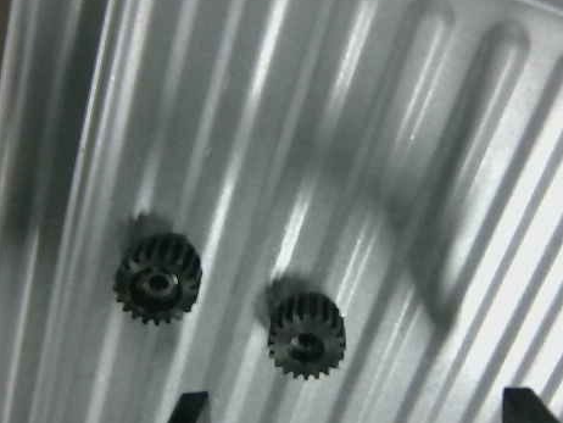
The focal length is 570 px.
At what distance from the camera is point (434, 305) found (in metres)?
0.159

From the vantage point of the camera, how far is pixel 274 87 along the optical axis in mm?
139

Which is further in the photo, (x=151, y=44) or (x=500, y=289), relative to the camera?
(x=500, y=289)

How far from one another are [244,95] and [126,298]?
0.059m

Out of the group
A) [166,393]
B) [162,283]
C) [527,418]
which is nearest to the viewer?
[527,418]

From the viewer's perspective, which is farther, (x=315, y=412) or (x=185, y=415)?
(x=315, y=412)

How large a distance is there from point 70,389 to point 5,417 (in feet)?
0.073

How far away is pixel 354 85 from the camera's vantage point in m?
0.139

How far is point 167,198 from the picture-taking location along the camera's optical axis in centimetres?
14.9

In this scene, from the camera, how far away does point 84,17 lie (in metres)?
0.134

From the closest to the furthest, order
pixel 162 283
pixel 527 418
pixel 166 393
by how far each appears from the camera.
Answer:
pixel 527 418 → pixel 162 283 → pixel 166 393

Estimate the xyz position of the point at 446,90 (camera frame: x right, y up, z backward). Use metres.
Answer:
(0.041, 0.030, -0.139)

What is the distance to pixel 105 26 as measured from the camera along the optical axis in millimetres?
135

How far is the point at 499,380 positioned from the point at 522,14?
0.105 metres

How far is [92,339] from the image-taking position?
0.538 ft

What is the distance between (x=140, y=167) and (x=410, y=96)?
70mm

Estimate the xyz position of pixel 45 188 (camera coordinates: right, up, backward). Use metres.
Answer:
(-0.060, 0.006, -0.148)

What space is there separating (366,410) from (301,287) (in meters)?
0.047

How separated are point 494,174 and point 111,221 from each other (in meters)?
0.101

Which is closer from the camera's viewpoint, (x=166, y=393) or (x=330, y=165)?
(x=330, y=165)

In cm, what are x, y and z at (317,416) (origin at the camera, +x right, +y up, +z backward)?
(1.1, -6.2, -17.3)

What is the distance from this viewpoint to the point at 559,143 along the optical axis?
14.3cm

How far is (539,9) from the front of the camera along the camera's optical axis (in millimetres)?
132
